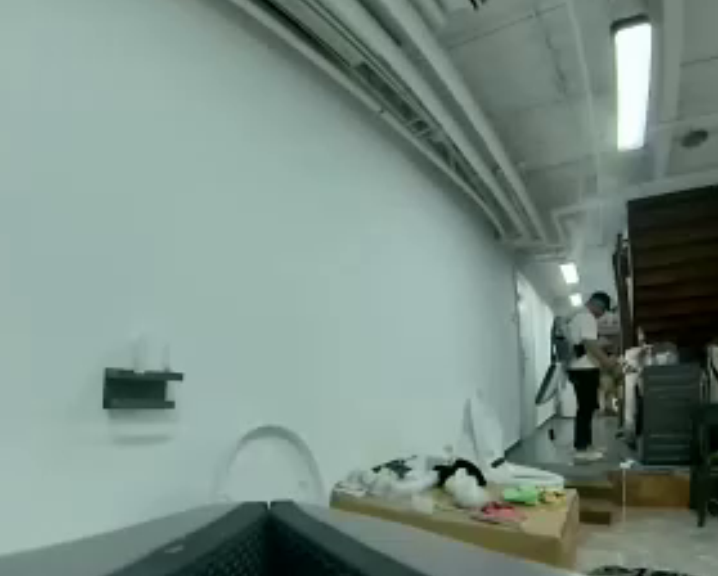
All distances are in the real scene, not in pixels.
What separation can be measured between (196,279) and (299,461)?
1.963ft

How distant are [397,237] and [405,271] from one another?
18.6 cm

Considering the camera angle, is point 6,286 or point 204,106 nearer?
point 6,286

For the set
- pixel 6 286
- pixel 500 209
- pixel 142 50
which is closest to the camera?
pixel 6 286

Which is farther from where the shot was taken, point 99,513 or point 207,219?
point 207,219

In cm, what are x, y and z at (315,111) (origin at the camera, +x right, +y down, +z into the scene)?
(-17.5, -79.6, 167.3)

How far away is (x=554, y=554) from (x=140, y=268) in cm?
138.6

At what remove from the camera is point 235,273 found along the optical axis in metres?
1.15

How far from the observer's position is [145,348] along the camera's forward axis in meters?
0.81

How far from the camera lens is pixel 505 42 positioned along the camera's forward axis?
2002 millimetres

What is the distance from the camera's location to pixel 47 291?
67.3cm

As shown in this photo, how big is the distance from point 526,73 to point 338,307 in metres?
1.91

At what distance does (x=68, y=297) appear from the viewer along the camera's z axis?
0.71m

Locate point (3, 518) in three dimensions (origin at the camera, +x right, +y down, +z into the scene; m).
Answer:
(-0.696, 0.469, 0.497)

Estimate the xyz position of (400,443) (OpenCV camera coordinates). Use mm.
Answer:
(222, 766, 1862)

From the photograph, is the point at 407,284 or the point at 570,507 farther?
the point at 407,284

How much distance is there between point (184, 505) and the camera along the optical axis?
0.86 metres

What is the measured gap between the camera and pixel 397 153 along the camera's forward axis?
7.651ft

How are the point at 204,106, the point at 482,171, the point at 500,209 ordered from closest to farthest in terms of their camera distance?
the point at 204,106 < the point at 482,171 < the point at 500,209

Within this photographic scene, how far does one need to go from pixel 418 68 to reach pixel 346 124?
460mm

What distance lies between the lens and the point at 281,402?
1.23m

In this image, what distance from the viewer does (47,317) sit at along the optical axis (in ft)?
2.19

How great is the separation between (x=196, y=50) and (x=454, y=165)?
6.564 feet
